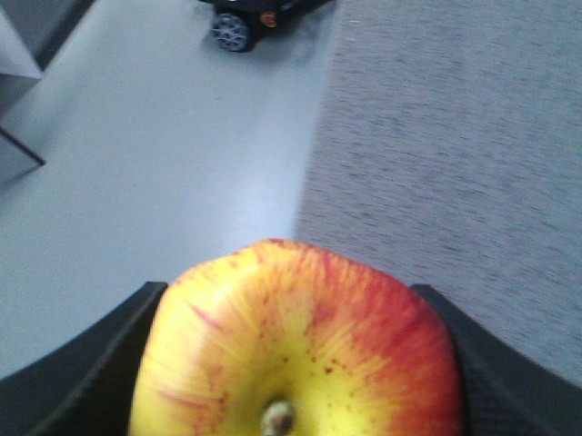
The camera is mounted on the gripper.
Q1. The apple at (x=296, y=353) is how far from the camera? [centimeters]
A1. Roughly 8.5 centimeters.

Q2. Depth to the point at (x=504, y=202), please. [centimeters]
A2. Roughly 38.6 centimeters.

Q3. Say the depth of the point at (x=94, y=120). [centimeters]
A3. Roughly 162.4 centimeters.

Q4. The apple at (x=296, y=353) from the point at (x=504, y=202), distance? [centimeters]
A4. Roughly 35.3 centimeters.

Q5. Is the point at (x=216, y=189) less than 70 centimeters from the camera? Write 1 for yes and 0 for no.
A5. 0

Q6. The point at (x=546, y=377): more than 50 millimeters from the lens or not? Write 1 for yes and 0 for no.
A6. 1

